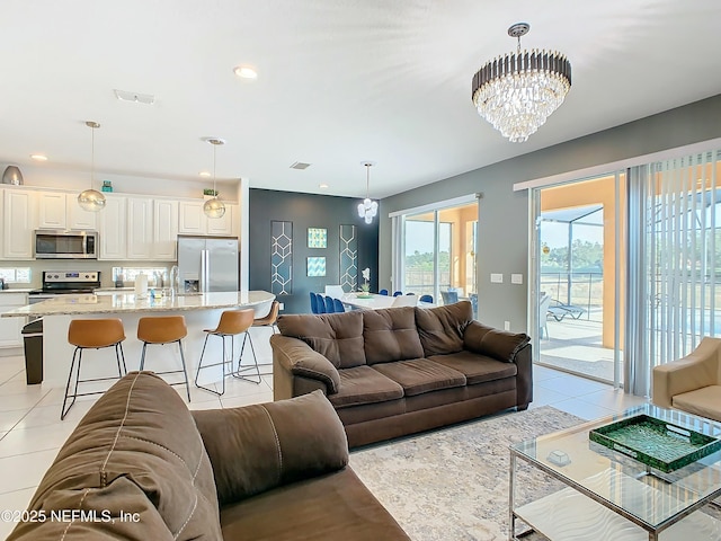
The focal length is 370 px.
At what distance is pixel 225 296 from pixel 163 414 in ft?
12.4

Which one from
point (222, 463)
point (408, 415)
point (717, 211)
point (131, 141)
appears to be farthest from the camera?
point (131, 141)

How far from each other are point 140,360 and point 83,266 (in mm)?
3435

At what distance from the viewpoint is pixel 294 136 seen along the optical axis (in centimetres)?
444

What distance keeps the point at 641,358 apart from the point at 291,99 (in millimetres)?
4334

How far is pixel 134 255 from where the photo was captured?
628 cm

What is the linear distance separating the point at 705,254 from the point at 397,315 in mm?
2862

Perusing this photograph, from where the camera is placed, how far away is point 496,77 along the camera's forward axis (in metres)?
2.33

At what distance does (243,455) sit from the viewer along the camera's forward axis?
4.58ft

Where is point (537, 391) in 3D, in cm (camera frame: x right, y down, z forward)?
(186, 127, 391)

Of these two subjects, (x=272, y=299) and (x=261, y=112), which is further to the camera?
(x=272, y=299)

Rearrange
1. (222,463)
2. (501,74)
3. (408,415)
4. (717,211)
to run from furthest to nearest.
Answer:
(717,211), (408,415), (501,74), (222,463)

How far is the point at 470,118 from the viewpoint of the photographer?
388 cm

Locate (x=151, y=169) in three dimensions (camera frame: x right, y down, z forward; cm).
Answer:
(-335, -162, 600)

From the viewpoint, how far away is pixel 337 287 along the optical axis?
6961 mm

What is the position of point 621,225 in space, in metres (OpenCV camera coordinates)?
(2.86, -0.49, 4.10)

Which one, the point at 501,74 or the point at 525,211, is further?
the point at 525,211

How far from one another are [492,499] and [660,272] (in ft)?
9.97

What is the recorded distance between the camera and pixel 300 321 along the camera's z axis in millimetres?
3115

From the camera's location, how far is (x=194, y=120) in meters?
3.92

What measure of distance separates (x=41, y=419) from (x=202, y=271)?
11.5 feet

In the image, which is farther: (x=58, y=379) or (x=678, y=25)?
(x=58, y=379)

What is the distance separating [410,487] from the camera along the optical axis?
220 centimetres
